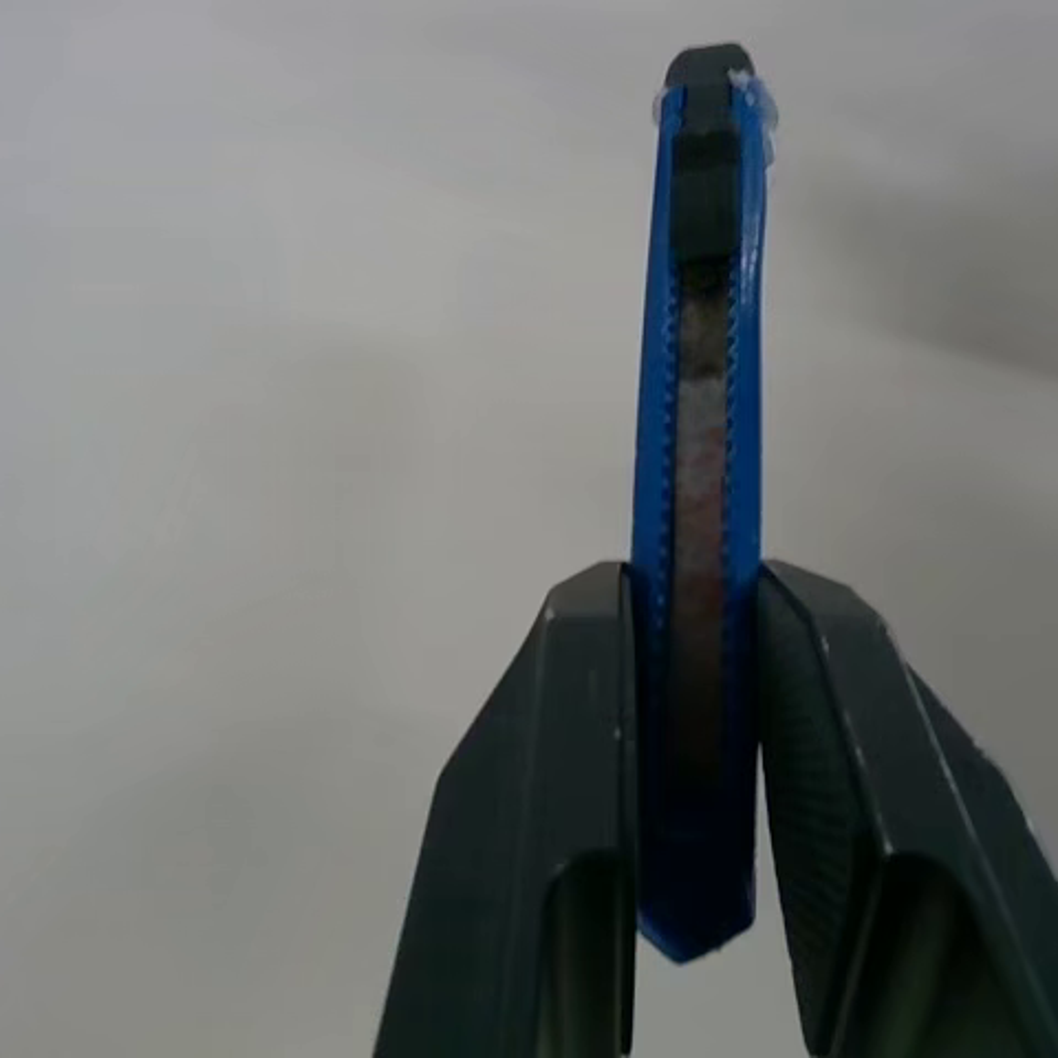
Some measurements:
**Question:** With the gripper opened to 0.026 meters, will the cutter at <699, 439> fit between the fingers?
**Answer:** yes

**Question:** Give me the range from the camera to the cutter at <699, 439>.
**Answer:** approx. 99 millimeters

